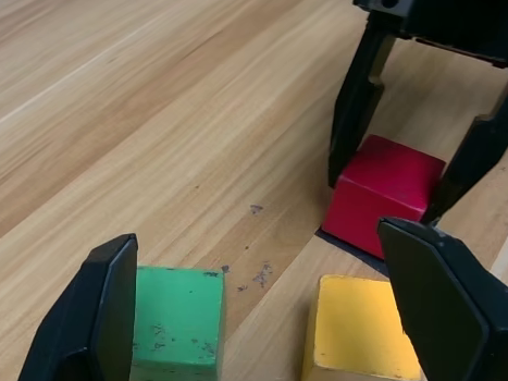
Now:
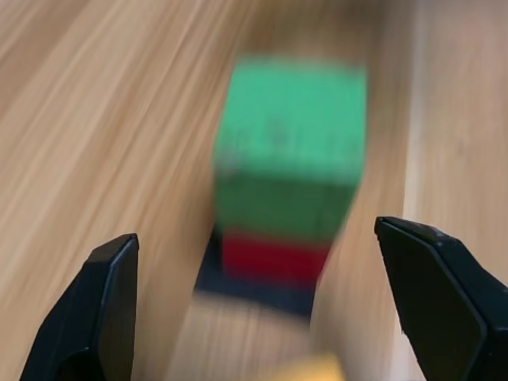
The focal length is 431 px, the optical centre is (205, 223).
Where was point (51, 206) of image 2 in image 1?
[241, 159]
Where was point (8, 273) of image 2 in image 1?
[200, 194]
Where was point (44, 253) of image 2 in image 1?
[228, 189]
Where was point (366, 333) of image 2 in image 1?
hidden
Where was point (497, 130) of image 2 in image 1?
out of view
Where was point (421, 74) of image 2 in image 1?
out of view
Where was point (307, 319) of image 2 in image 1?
hidden
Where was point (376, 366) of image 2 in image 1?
hidden
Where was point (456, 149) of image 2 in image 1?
out of view
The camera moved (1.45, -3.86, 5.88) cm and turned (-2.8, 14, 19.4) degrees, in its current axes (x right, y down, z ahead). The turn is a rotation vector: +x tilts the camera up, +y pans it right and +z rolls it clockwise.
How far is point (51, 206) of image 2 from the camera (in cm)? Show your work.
In image 1: (241, 159)
Lens distortion: small
Without the rotation = (241, 159) rotated by (2.8, -14, -19.4) degrees = (109, 146)
Shift in y = 146 - 206 = -60 px
Pixels from centre = 146 - 223 = -77 px
Depth = (focal length · move down - pixels from centre · move ahead) / shift = (431 · (-3.86) - (-77) · 5.88) / (-60) = (-1663.66 - (-452.76)) / (-60) = -1210.9 / (-60) = 20.2 cm
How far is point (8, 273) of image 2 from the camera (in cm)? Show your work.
In image 1: (200, 194)
Lens distortion: small
Without the rotation = (200, 194) rotated by (2.8, -14, -19.4) degrees = (80, 193)
Shift in y = 193 - 273 = -80 px
Pixels from centre = 193 - 223 = -30 px
Depth = (focal length · move down - pixels from centre · move ahead) / shift = (431 · (-3.86) - (-30) · 5.88) / (-80) = (-1663.66 - (-176.4)) / (-80) = -1487.26 / (-80) = 18.6 cm
